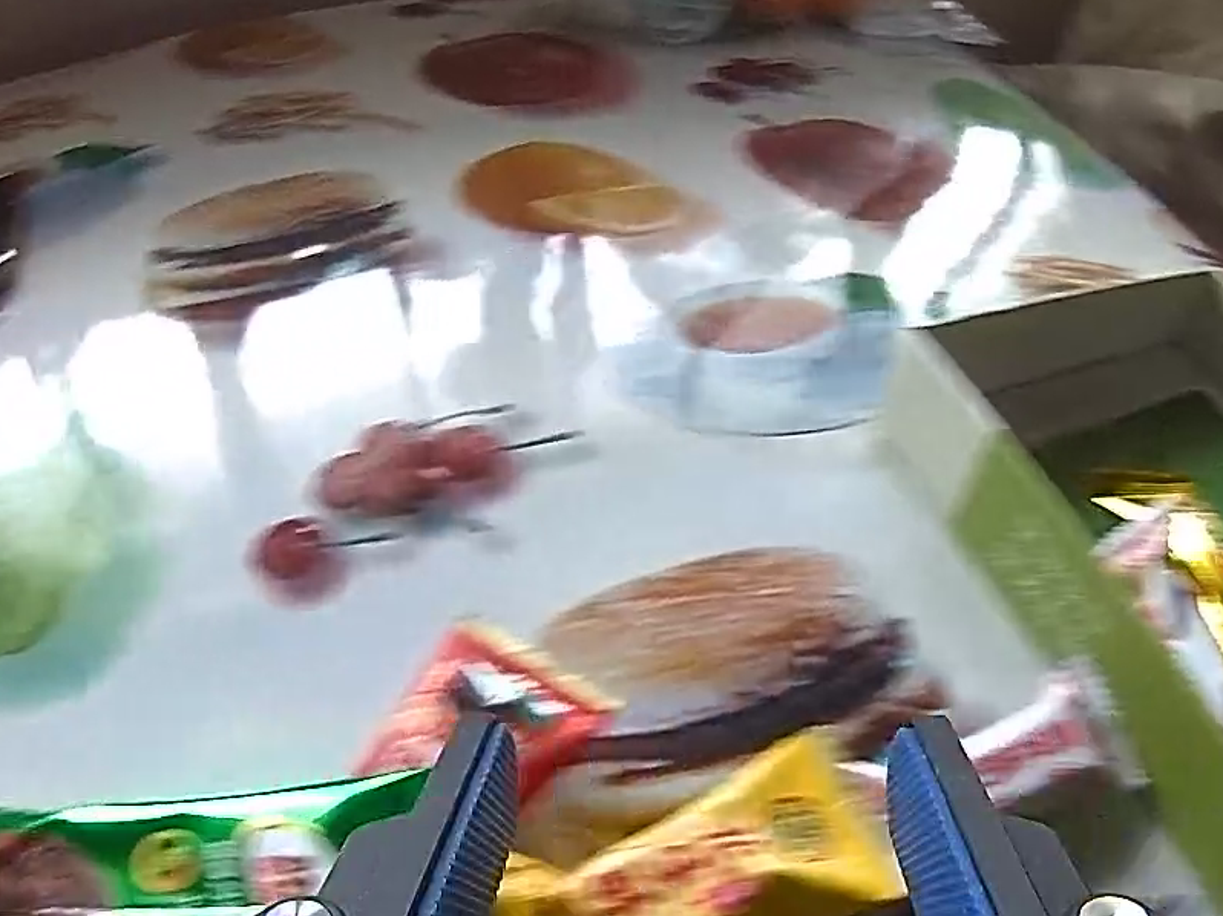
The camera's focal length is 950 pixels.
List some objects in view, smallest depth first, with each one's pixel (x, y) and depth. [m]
1. red candy wrapper: [550, 714], 0.177 m
2. red candy wrapper: [1073, 726], 0.186 m

